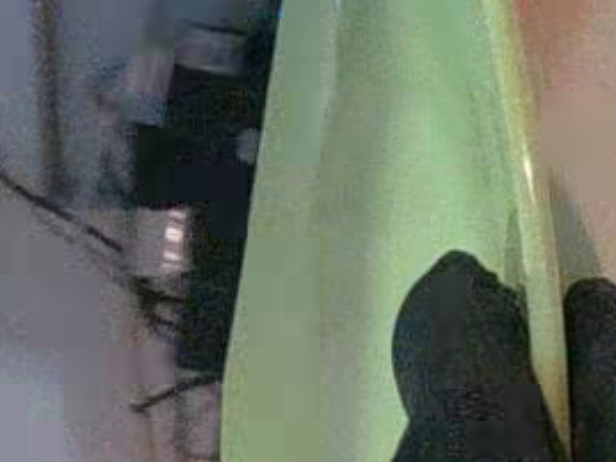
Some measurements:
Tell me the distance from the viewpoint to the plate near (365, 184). Roughly 18.1 cm.
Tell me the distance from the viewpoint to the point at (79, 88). Roughly 69.8 cm.
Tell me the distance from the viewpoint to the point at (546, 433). Roughly 6.8 cm.
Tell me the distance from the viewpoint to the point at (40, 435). Roughly 65.0 cm.
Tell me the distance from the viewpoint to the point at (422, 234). Roughly 15.1 cm.
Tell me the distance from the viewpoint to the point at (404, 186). Roughly 16.0 cm.
